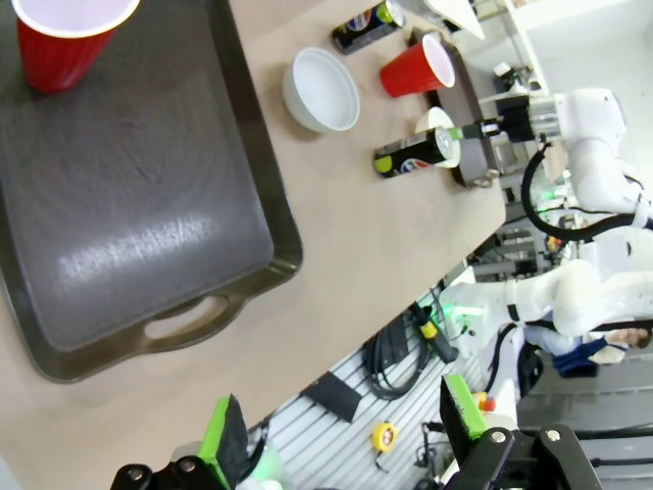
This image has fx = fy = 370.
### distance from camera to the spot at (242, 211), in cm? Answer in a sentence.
In camera coordinates, the spot at (242, 211) has a depth of 37.1 cm.

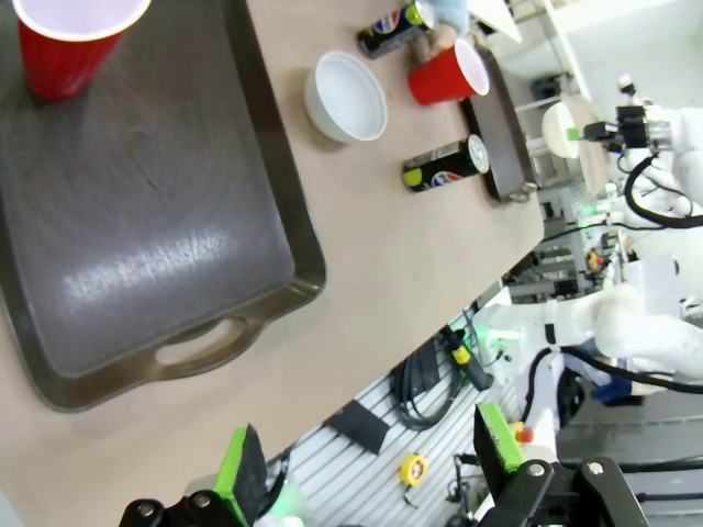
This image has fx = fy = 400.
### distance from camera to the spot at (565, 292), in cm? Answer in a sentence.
In camera coordinates, the spot at (565, 292) has a depth of 249.1 cm.

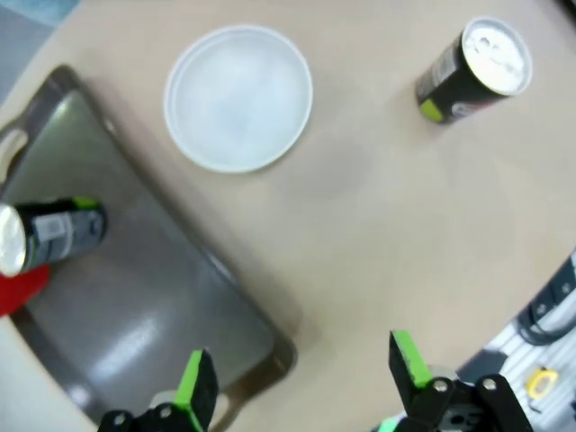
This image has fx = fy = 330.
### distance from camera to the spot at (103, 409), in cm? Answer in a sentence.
In camera coordinates, the spot at (103, 409) has a depth of 31.4 cm.

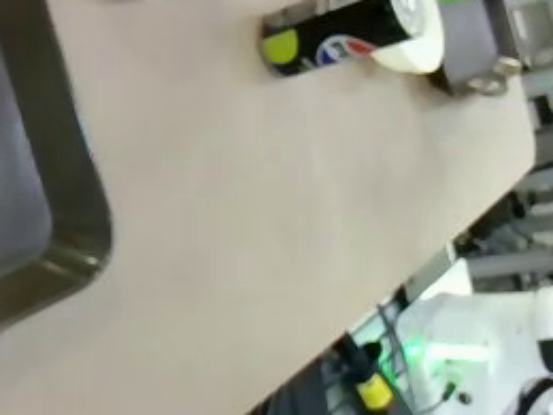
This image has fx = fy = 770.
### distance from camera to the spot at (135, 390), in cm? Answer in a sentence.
In camera coordinates, the spot at (135, 390) has a depth of 41.4 cm.

